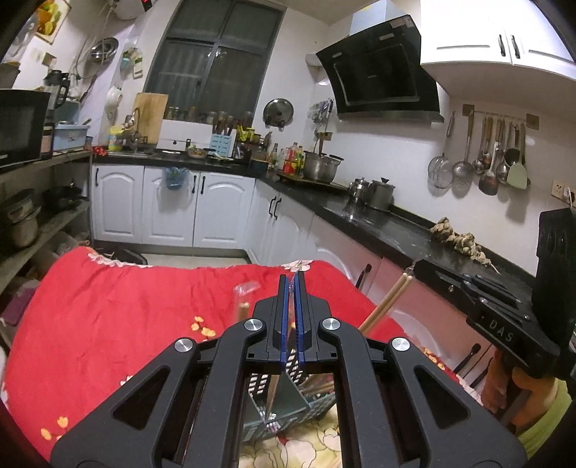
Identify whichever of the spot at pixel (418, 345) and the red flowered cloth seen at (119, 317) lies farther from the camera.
the spot at pixel (418, 345)
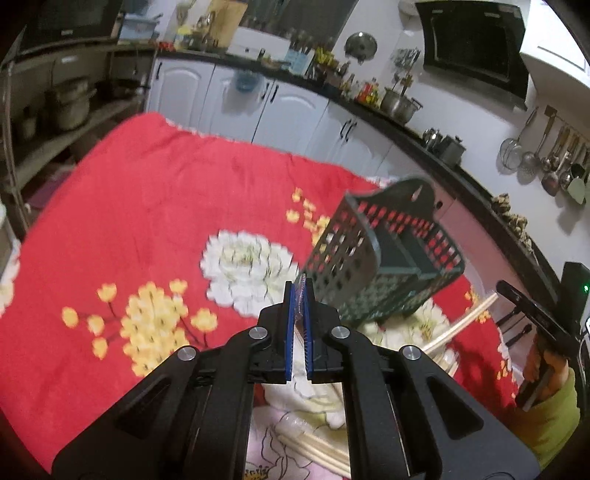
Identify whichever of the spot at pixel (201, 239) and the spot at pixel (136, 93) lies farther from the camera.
the spot at pixel (136, 93)
